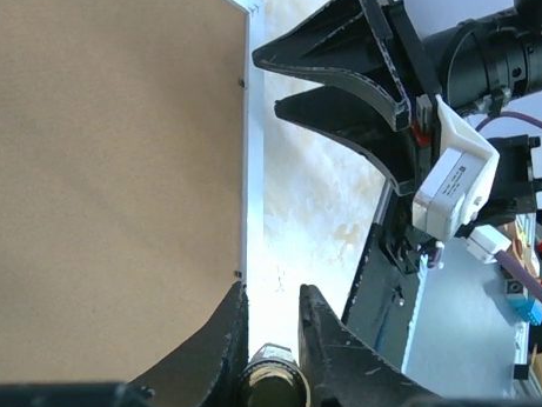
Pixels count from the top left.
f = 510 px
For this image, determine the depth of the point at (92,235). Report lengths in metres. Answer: The point at (92,235) lies at roughly 0.268 metres from the camera.
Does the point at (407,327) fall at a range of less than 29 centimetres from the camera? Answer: no
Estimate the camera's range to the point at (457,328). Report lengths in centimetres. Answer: Along the camera's viewing axis, the point at (457,328) is 69.5 centimetres out.
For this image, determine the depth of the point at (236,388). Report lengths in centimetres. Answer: The camera is separated from the point at (236,388) by 10.1 centimetres.
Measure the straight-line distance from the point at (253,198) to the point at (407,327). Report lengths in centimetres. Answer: The point at (407,327) lies at a distance from the point at (253,198) of about 29.6 centimetres.
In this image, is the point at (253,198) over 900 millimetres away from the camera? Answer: no
